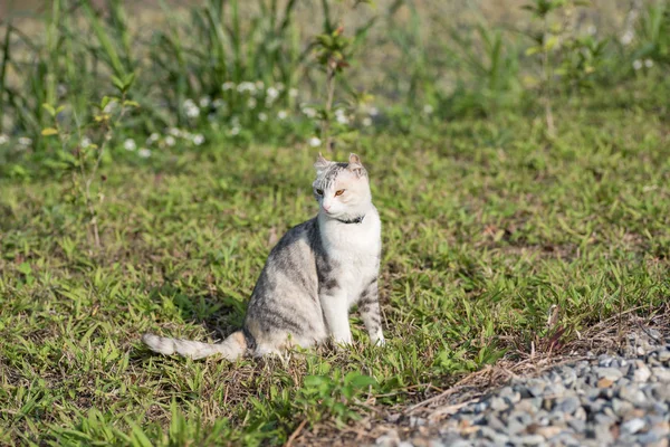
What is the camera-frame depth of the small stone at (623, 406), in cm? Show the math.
Edges: (611, 407), (633, 407)
True size parallel to the image plane ≈ 7.3 cm
Apparent size = 633 - 611 = 22 px
Focal length ≈ 670 px
Distance = focal length × true size / apparent size = 670 × 7.3 / 22 = 222.3 cm
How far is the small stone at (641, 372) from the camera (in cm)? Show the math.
Edges: (639, 360), (639, 382)
True size parallel to the image plane ≈ 8.2 cm
Apparent size = 382 - 360 = 22 px
Distance = focal length × true size / apparent size = 670 × 8.2 / 22 = 249.7 cm
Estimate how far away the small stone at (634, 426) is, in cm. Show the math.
Edges: (621, 431), (645, 420)
True size parallel to the image plane ≈ 8.4 cm
Apparent size = √((645 - 621)² + (431 - 420)²) = 26 px
Distance = focal length × true size / apparent size = 670 × 8.4 / 26 = 216.5 cm
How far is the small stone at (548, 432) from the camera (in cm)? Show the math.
Edges: (535, 432), (561, 431)
True size parallel to the image plane ≈ 8.6 cm
Apparent size = √((561 - 535)² + (432 - 431)²) = 26 px
Distance = focal length × true size / apparent size = 670 × 8.6 / 26 = 221.6 cm
